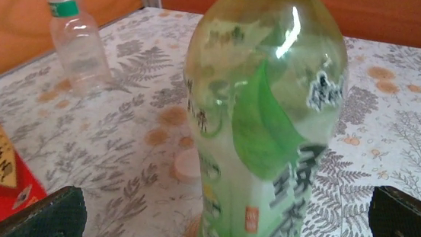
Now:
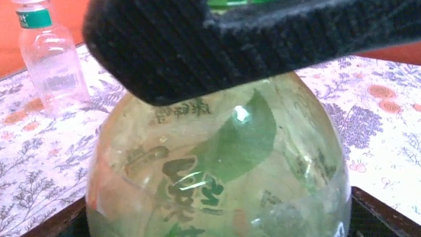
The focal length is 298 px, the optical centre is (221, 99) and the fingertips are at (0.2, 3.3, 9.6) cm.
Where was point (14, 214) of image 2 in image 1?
[57, 177]
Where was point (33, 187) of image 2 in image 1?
[70, 156]
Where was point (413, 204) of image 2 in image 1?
[398, 171]
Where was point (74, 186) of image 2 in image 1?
[105, 154]
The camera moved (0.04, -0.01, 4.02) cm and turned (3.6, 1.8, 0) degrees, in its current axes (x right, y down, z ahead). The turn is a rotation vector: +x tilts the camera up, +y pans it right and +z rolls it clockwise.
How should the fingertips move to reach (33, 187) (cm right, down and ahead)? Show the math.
Match in image 1: (70, 156)
Lens distortion: small
Corrected for the turn = (70, 156) rotated by (-3.6, -1.8, 0) degrees = (56, 177)
Parallax in x = 56 - 33 = 23 px
Pixels from centre = 56 - 221 = -165 px
Depth = (focal length * move right - pixels from centre * move ahead) / parallax = (298 * 0.04 - (-165) * 4.02) / 23 = (11.92 - (-663.3)) / 23 = 675.22 / 23 = 29.4 cm
Right of the camera ~ -18.9 cm
Down from the camera ~ 8.8 cm
From the fingertips = (right, down, depth) - fingertips = (-18.9, 8.8, 29.4) - (0.2, 3.3, 9.6) = (-19.1, 5.5, 19.8) cm
Would closing now pinch that exact spot? no
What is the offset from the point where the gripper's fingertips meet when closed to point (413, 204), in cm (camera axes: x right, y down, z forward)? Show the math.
Match in image 1: (398, 171)
Lens distortion: small
Corrected for the turn = (398, 171) rotated by (-3.6, -1.8, 0) degrees = (388, 190)
Parallax in x = 388 - 413 = -25 px
Pixels from centre = 388 - 221 = 167 px
Depth = (focal length * move right - pixels from centre * move ahead) / parallax = (298 * 0.04 - 167 * 4.02) / (-25) = (11.92 - 671.34) / (-25) = -659.42 / (-25) = 26.4 cm
Right of the camera ~ 17.3 cm
Down from the camera ~ 9.5 cm
From the fingertips = (right, down, depth) - fingertips = (17.3, 9.5, 26.4) - (0.2, 3.3, 9.6) = (17.1, 6.2, 16.8) cm
Would closing now pinch that exact spot? no
